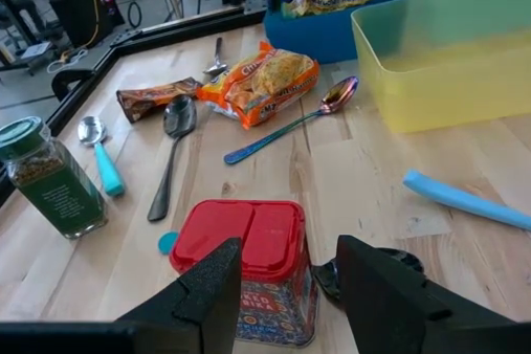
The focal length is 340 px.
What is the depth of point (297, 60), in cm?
39.5
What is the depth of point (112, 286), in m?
0.268
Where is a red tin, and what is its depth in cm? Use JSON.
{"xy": [253, 256], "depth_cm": 15.7}
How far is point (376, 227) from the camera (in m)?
0.252
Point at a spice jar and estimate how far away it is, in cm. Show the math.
Pixel: (47, 177)
Edges: (8, 124), (88, 230)
Apparent span = √((88 − 8)² + (230 − 124)²) = 133 px
Real span ≈ 11.1 cm
Depth = focal length × real span ÷ apparent span = 340 × 11.1 ÷ 133 = 28.4 cm
